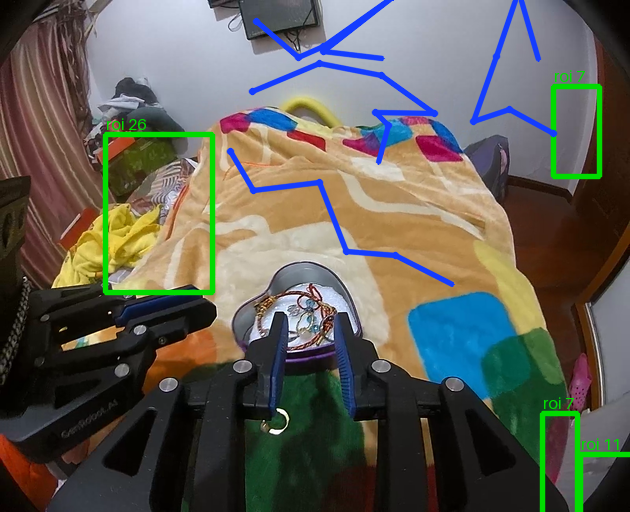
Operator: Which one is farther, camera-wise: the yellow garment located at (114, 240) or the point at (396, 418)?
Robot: yellow garment located at (114, 240)
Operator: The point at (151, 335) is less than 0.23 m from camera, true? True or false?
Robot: true
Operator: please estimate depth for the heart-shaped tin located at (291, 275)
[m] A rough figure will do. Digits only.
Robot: 0.22
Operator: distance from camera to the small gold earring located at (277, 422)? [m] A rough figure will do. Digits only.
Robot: 0.15
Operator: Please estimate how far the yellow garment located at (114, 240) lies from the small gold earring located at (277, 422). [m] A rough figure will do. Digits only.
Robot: 0.64
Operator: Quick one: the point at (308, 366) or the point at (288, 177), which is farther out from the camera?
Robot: point at (288, 177)
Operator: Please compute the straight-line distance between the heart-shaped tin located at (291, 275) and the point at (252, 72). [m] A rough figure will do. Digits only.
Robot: 1.44
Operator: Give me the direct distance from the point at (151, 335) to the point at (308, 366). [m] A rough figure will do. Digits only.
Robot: 0.11
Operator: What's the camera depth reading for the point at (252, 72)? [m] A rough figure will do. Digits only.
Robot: 1.08
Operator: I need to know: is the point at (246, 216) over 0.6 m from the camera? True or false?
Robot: false
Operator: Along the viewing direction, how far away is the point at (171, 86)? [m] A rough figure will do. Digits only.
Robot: 1.16
